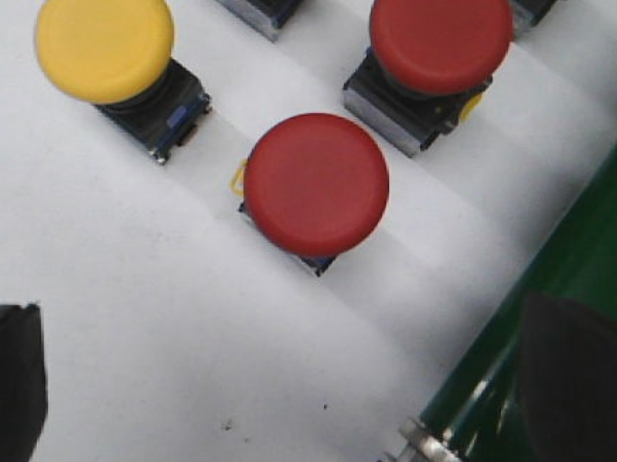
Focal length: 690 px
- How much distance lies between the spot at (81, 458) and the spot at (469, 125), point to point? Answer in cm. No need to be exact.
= 18
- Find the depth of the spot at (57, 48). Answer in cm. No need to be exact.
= 18
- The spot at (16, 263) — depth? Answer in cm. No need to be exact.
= 25
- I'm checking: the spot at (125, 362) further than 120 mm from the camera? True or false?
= True
